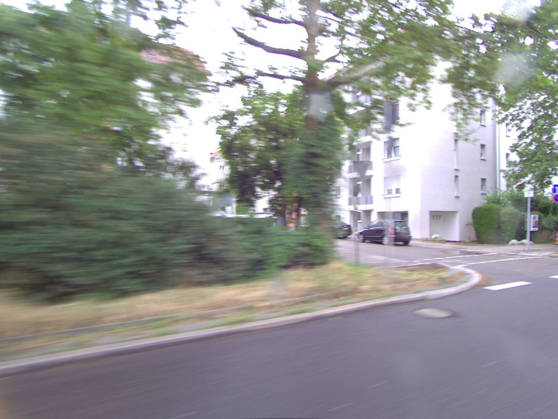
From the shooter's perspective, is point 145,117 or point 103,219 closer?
point 103,219

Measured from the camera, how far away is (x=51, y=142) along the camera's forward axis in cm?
452

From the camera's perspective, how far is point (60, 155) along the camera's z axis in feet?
14.9

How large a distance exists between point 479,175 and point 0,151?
30836 millimetres

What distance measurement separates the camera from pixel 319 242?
6977mm

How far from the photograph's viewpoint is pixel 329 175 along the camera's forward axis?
7468 mm

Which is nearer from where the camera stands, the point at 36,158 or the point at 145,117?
the point at 36,158

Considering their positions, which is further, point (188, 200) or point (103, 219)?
point (188, 200)

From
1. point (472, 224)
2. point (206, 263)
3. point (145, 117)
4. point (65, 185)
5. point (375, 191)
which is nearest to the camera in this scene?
point (65, 185)

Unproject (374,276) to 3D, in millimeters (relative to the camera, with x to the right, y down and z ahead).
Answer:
(1794, 1203, 6404)

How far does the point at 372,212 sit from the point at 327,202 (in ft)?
69.4

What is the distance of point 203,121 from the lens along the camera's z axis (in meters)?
7.03

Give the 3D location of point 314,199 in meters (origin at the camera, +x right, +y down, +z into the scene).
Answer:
(0.73, -0.20, 7.11)

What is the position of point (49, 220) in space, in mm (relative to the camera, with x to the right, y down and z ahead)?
(-3021, 135, 4577)

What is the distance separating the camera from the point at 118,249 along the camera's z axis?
15.3 feet

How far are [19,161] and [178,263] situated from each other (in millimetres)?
2527

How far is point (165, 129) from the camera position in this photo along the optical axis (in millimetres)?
9461

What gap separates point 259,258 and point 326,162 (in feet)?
7.71

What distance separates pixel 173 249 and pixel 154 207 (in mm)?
649

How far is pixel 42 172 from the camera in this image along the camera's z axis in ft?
14.4

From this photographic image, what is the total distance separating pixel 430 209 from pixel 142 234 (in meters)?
26.4

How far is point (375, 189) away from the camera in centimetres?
2725

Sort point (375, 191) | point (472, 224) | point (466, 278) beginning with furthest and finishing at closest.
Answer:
point (375, 191), point (472, 224), point (466, 278)
